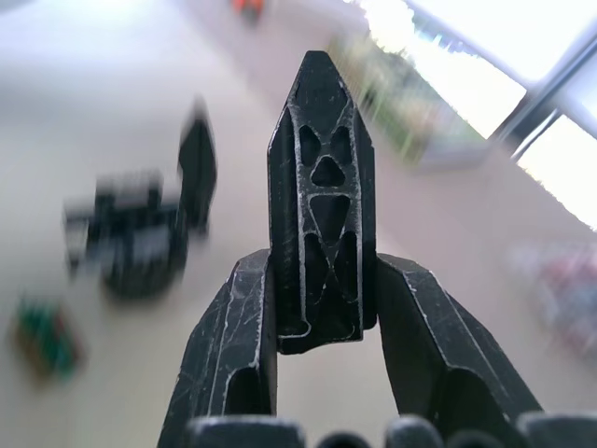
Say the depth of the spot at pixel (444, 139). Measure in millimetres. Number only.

480

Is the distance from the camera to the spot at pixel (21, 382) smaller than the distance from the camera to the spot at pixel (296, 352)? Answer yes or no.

no

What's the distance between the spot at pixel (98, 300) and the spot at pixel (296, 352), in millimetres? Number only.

187

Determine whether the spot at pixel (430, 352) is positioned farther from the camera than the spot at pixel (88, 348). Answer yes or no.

no

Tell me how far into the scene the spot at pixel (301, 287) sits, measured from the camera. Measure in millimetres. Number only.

86

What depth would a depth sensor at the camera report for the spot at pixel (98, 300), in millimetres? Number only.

226

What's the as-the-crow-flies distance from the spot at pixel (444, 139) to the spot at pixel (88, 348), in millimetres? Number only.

452

